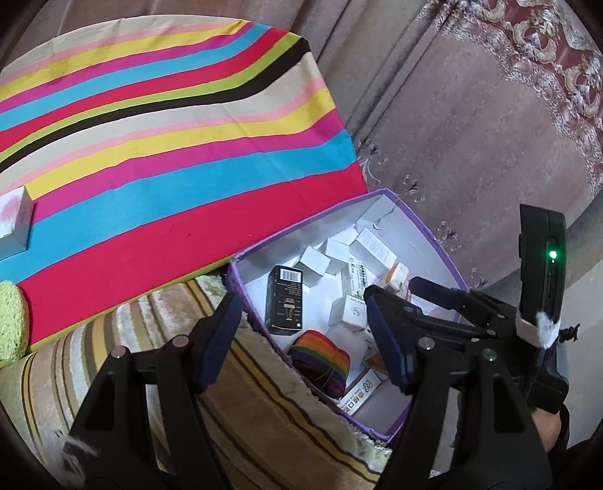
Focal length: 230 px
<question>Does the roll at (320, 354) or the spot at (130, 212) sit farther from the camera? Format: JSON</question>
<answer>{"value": "roll at (320, 354)"}</answer>
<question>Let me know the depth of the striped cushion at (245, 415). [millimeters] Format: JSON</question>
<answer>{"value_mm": 92}</answer>
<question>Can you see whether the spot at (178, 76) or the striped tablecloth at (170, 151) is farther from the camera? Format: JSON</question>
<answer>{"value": "spot at (178, 76)"}</answer>
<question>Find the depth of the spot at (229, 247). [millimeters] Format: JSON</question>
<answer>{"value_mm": 212}</answer>
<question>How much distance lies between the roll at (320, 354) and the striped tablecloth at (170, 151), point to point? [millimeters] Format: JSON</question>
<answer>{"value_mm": 306}</answer>
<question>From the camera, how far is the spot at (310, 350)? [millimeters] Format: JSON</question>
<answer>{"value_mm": 233}</answer>
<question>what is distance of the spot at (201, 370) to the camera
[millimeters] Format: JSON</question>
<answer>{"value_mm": 61}</answer>
